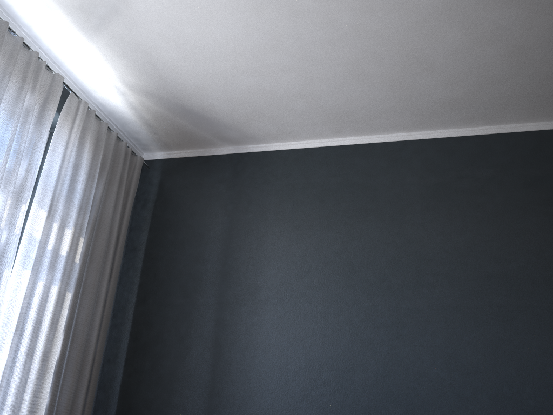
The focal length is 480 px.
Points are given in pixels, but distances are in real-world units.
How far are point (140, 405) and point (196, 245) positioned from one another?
118 centimetres

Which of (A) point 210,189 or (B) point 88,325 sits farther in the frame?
(A) point 210,189

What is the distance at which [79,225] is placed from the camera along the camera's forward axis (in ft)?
9.87

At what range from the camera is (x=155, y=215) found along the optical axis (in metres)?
3.88

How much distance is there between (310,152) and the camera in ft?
12.3

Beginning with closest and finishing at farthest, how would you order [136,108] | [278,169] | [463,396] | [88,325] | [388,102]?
[463,396] < [88,325] < [388,102] < [136,108] < [278,169]

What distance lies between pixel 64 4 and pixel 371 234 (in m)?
2.37

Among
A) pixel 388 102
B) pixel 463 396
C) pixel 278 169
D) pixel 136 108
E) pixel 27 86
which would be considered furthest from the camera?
pixel 278 169

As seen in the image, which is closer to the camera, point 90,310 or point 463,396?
point 463,396

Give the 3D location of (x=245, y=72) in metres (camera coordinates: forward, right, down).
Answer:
(3.08, -0.20, -0.92)

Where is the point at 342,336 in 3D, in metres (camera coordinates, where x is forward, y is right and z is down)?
(3.14, 0.43, 0.79)

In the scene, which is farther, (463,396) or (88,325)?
(88,325)

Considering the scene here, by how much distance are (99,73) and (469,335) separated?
2.92m

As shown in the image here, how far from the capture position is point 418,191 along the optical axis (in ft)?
11.2

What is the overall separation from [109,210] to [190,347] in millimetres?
1112

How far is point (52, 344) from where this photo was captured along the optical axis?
2723mm

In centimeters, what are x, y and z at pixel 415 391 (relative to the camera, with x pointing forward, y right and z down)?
(290, 84, 107)

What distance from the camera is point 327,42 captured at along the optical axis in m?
2.80

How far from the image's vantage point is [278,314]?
3300 millimetres

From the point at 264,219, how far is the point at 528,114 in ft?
6.52

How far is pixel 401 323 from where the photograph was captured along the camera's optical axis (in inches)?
121

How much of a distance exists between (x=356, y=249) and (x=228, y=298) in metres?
0.97

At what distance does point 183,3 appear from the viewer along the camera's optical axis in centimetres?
260
